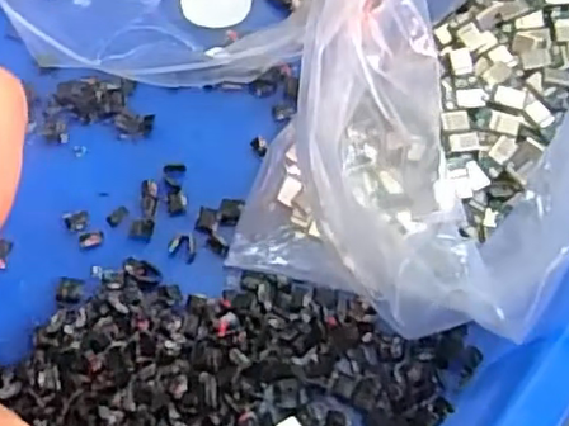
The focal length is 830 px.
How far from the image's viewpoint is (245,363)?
286mm

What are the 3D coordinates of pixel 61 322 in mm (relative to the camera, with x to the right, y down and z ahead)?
(-78, 38, 291)

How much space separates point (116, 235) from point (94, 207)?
0.014m

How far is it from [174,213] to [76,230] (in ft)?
0.121

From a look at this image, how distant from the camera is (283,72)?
331 millimetres

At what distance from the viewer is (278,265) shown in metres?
0.303

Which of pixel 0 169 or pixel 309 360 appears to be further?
pixel 309 360

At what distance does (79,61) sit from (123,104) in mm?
27

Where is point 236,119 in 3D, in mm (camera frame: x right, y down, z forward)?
(-19, -37, 328)

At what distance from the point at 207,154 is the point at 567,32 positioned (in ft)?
0.489

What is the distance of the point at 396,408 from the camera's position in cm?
28.8

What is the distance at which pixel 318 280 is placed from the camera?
0.997ft

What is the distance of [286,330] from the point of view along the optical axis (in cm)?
29.2

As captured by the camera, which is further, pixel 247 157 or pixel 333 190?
pixel 247 157

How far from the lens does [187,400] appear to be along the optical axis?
0.925 feet

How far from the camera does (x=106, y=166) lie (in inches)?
12.58

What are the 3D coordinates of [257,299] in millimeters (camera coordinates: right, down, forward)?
(-10, 30, 295)

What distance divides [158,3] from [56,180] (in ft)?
0.296

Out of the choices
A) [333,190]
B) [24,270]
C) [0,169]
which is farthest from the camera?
[24,270]

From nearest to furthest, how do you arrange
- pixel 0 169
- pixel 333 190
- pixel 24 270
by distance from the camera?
1. pixel 0 169
2. pixel 333 190
3. pixel 24 270

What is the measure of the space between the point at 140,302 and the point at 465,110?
140mm

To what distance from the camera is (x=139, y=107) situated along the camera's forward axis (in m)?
0.331

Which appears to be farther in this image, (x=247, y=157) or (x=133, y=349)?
(x=247, y=157)
